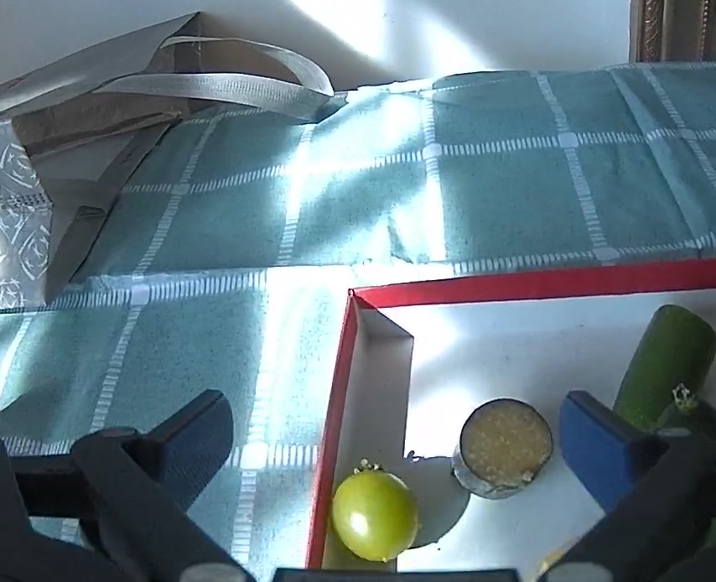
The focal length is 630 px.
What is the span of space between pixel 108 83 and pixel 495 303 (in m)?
0.316

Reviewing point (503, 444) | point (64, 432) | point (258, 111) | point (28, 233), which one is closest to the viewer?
point (503, 444)

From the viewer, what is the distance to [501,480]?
0.219 m

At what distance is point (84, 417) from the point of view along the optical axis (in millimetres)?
310

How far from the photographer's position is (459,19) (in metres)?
0.582

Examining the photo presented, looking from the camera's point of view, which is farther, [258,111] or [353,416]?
[258,111]

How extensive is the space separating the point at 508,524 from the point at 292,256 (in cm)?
19.7

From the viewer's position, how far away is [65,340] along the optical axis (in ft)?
1.151

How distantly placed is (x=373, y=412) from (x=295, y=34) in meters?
0.460

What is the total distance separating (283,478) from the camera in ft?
0.890

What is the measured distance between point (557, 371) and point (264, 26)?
0.485m

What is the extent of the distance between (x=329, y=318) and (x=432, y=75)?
402 millimetres

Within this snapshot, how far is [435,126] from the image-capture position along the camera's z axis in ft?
1.373

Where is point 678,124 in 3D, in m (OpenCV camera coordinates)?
(0.223, -0.114, 0.383)

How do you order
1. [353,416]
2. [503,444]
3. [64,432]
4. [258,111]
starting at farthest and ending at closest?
[258,111] → [64,432] → [353,416] → [503,444]

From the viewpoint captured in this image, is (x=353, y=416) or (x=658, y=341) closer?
(x=658, y=341)

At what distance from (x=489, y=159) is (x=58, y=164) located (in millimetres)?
350

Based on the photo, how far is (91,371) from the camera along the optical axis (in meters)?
0.331

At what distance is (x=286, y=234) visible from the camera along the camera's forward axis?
1.237 feet

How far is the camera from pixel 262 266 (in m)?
0.360

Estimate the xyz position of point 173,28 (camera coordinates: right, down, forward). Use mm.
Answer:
(-183, -253, 555)

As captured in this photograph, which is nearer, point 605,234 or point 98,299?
point 605,234

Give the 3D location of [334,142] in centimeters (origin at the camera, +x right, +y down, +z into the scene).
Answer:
(-1.7, -10.3, 42.7)
